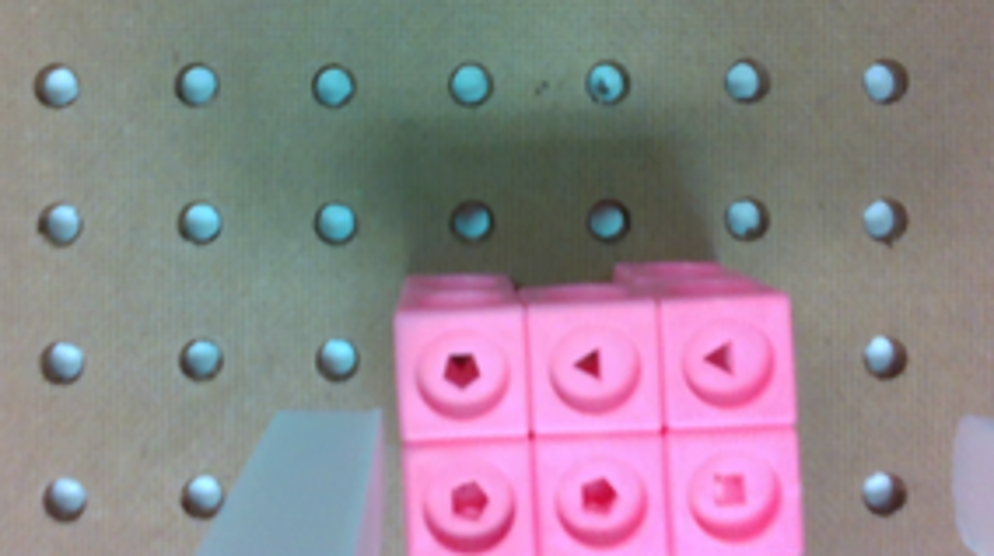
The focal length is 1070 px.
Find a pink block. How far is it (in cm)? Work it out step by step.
Pixel: (736, 498)
Edge pixels: (669, 499), (798, 493)
Apparent size = √((798 - 669)² + (499 - 493)²) = 129 px
Actual size ≈ 1.9 cm
Distance = focal length · actual size / apparent size = 1070 · 1.9 / 129 = 15.8 cm
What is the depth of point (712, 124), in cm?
19.8
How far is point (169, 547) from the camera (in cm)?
20.0
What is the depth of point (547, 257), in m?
0.199
